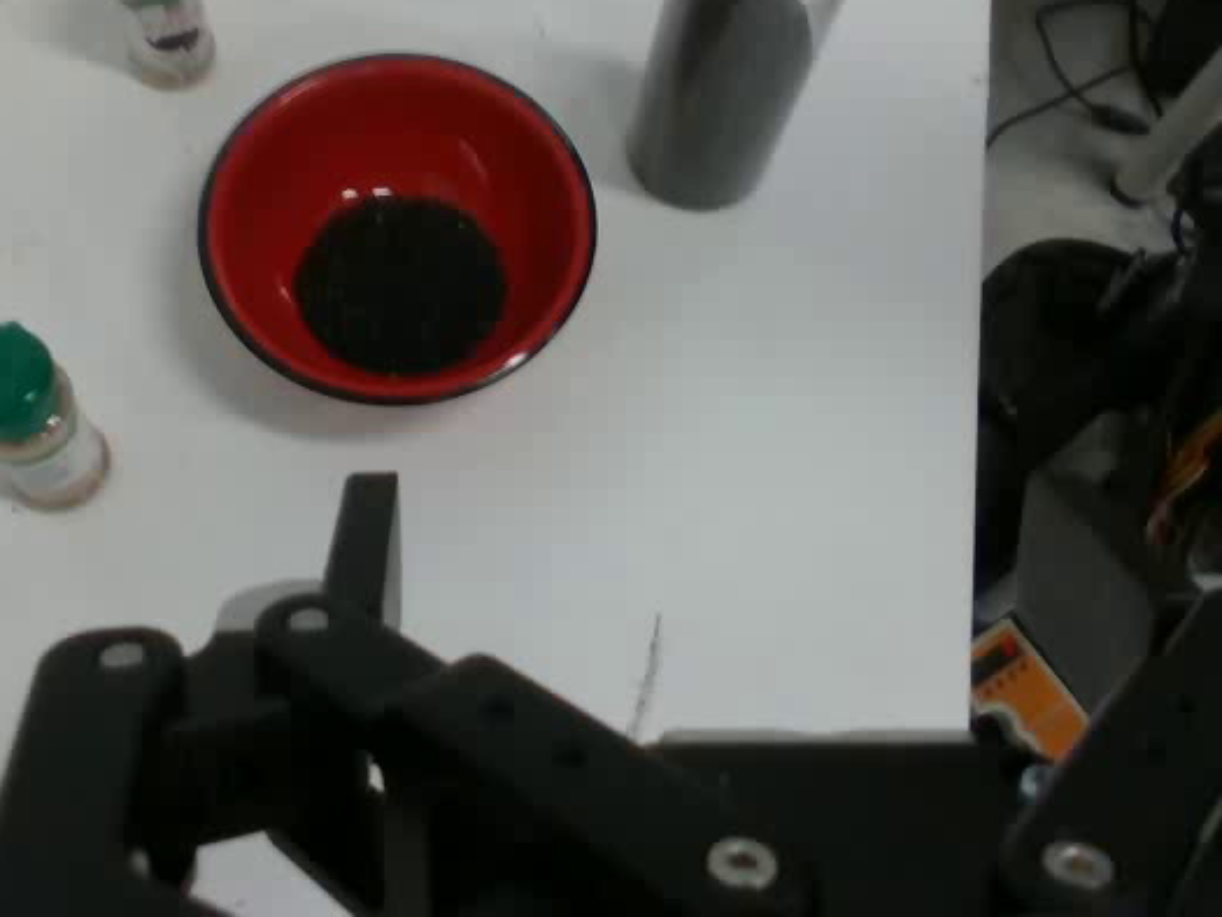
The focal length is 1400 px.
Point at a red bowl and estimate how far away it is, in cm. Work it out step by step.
Location: (431, 117)
Edges: (199, 229), (597, 229)
Apparent span = 597 - 199 = 398 px
Physical span ~ 15.4 cm
Distance from the camera = focal length * physical span / apparent span = 1400 * 15.4 / 398 = 54.2 cm
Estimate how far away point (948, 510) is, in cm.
56.9
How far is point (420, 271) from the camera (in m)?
0.593
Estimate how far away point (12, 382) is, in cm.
46.6
